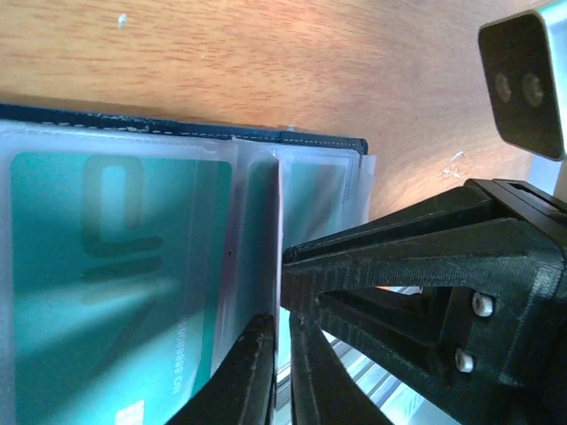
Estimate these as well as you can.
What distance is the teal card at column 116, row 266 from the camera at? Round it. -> Estimated at 9cm.
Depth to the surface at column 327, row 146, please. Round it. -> Somewhere near 15cm.
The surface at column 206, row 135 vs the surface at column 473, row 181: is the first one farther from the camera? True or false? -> False.
